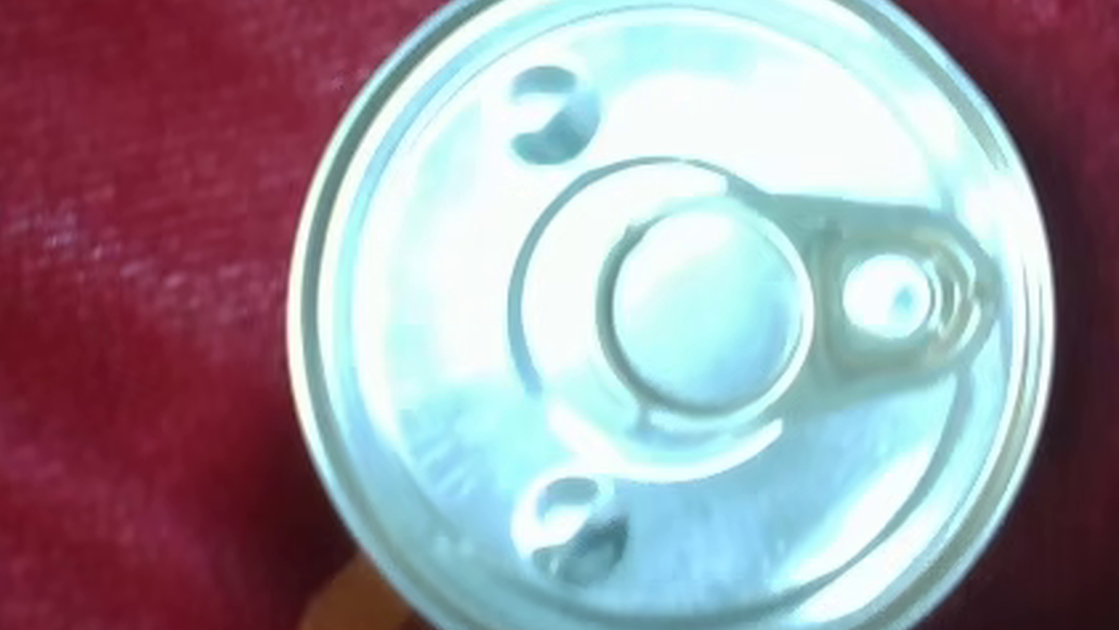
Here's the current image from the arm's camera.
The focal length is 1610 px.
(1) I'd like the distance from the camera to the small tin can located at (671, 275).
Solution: 14.3cm.
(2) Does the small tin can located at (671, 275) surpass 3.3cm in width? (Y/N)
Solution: Y.
